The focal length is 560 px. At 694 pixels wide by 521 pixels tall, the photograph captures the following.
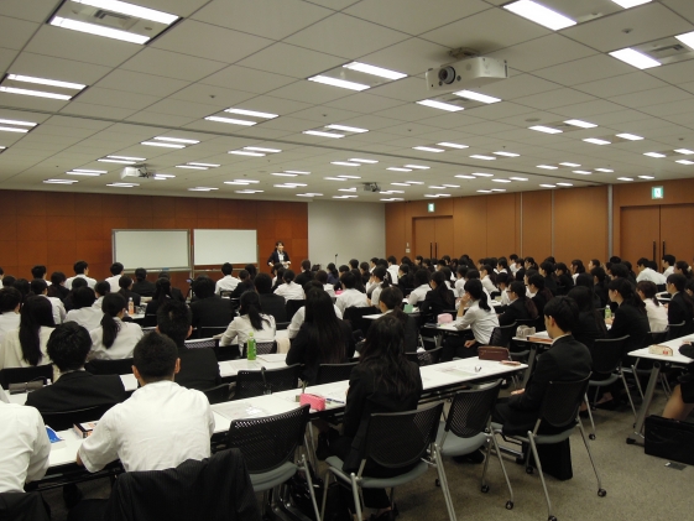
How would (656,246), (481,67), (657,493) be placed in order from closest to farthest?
(657,493) < (481,67) < (656,246)

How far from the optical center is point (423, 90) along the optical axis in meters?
5.95

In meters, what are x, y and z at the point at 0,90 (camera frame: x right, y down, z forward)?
(-3.57, -1.75, 5.80)

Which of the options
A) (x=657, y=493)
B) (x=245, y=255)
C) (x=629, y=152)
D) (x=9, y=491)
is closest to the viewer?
(x=9, y=491)

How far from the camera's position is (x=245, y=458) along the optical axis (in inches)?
111

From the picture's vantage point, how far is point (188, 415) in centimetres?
234

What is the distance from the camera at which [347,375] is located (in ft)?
13.6

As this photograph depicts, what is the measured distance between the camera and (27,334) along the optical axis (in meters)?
4.38

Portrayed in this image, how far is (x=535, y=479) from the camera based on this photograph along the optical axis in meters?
4.07

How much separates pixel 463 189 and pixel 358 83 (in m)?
12.1

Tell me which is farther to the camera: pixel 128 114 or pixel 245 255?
pixel 245 255

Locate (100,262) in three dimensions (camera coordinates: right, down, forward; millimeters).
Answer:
(-7050, 68, 16133)

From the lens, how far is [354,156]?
1050 centimetres

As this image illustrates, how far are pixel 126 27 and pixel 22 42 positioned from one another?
3.16 feet

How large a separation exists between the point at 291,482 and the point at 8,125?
256 inches

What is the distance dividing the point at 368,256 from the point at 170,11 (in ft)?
60.7

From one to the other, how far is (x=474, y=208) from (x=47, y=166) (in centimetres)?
1311

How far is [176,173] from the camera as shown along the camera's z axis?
12.8 metres

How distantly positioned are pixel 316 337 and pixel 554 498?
199 centimetres

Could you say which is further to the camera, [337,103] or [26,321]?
[337,103]

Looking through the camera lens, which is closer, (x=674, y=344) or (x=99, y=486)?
(x=99, y=486)

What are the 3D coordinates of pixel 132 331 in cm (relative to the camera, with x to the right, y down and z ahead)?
(-176, 58, 464)

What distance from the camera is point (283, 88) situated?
19.1 ft
